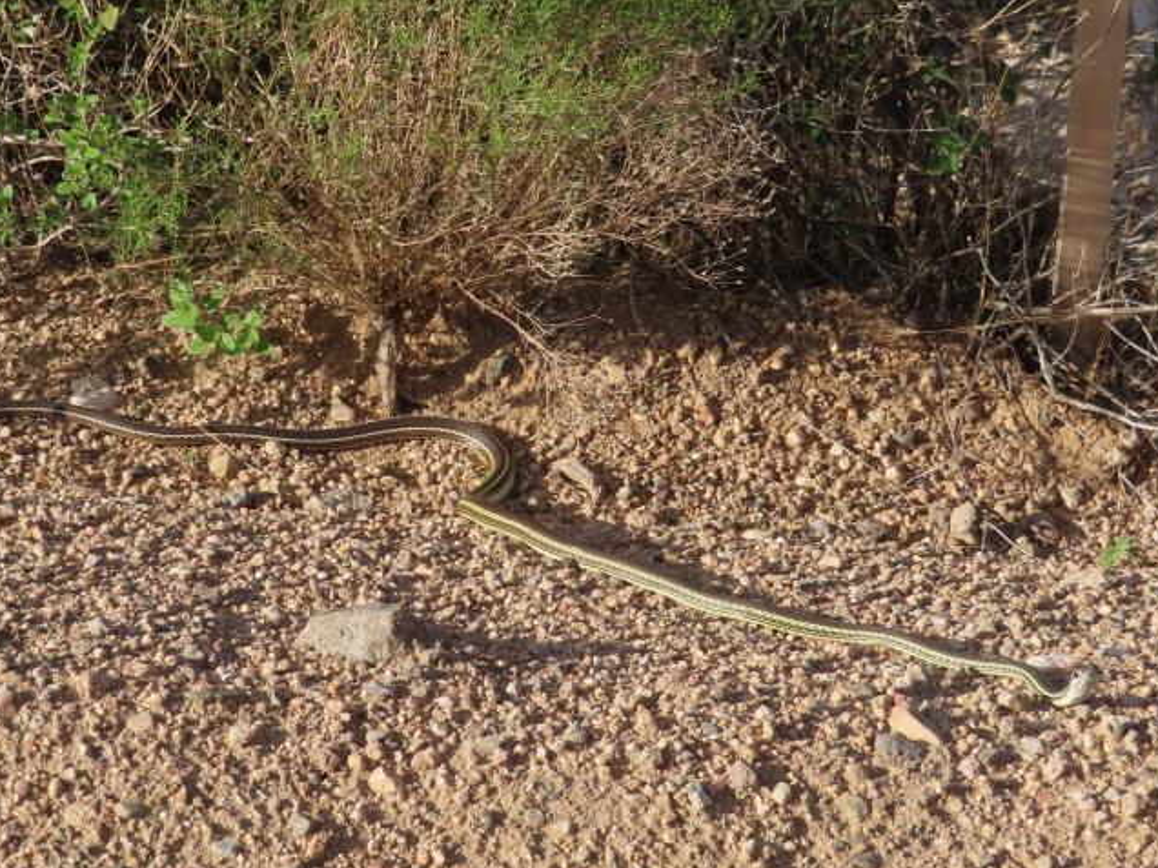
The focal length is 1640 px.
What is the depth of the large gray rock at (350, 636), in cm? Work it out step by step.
Edges: (298, 635), (402, 635)
True size ≈ 32.4 cm
Size in pixels = 402 − 298 = 104 px
Depth = focal length × true size / size in pixels = 1640 × 32.4 / 104 = 510.9 cm
